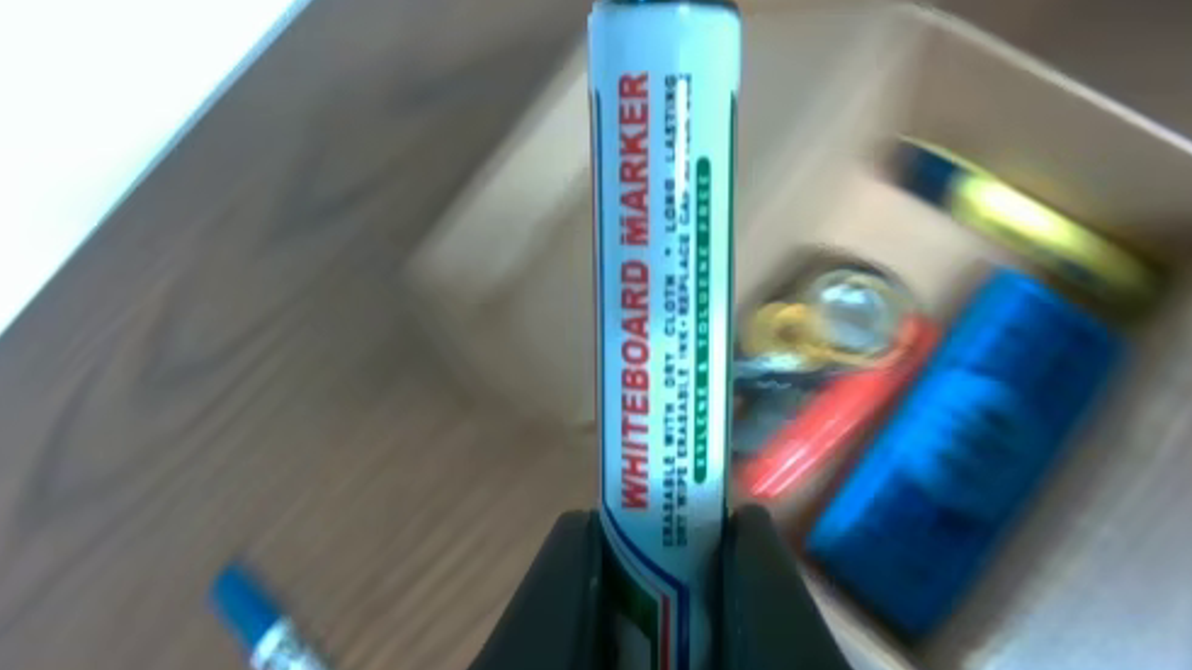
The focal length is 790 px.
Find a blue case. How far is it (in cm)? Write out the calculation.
Location: (940, 484)
Endpoints: (860, 600), (1068, 304)
Span in the image = sqrt((1068 - 860)^2 + (600 - 304)^2) = 362 px
True span ≈ 14.5 cm
Depth = focal length * true span / span in the image = 790 * 14.5 / 362 = 31.6 cm
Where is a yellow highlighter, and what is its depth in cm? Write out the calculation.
Location: (957, 185)
Endpoints: (899, 155), (1153, 298)
Span in the image = sqrt((1153 - 899)^2 + (298 - 155)^2) = 291 px
True span ≈ 11.9 cm
Depth = focal length * true span / span in the image = 790 * 11.9 / 291 = 32.3 cm
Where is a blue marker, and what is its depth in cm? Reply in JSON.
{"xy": [265, 637], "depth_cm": 36.3}
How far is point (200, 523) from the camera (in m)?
0.387
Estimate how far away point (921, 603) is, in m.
0.302
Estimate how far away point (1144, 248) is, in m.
0.310
